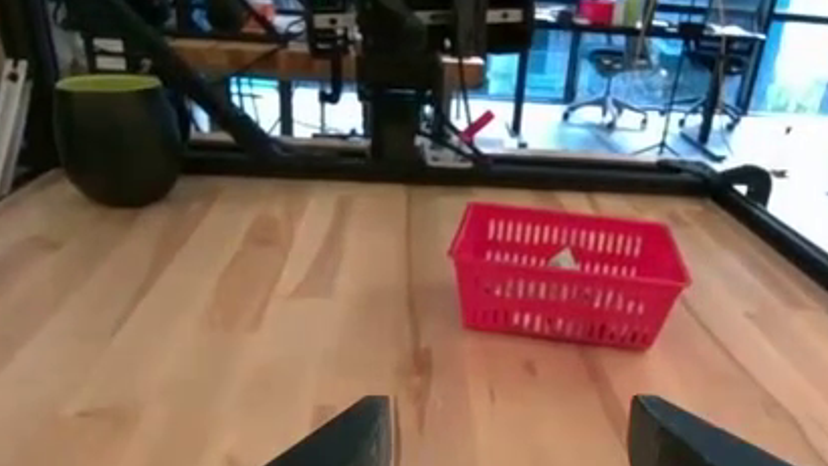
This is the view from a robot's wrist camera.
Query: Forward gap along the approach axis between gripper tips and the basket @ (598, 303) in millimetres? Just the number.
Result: 294
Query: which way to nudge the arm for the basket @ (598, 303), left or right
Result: right
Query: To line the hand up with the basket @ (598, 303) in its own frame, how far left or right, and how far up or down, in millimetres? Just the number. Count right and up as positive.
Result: (74, -80)
